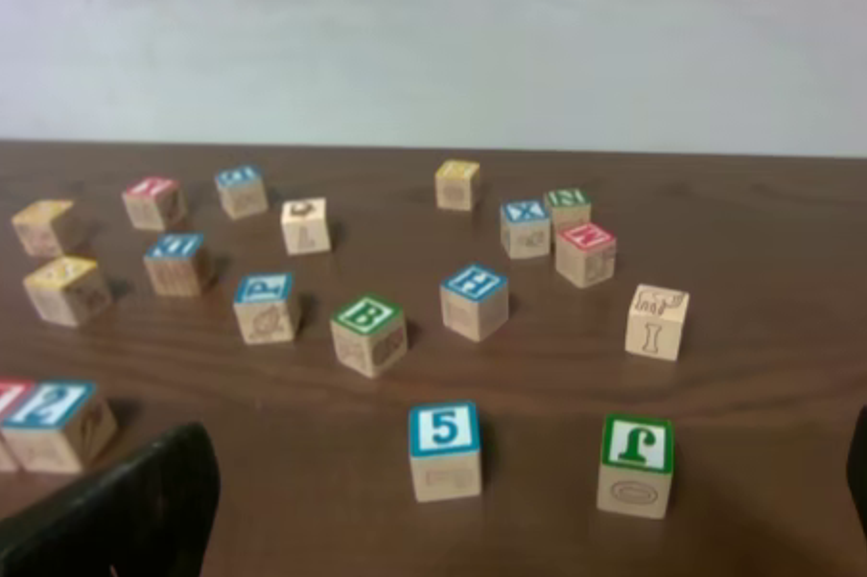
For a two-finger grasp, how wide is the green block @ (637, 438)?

30 millimeters

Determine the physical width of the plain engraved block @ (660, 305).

29 millimeters

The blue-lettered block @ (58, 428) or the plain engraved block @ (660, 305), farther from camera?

the plain engraved block

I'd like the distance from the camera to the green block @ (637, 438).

271 millimeters

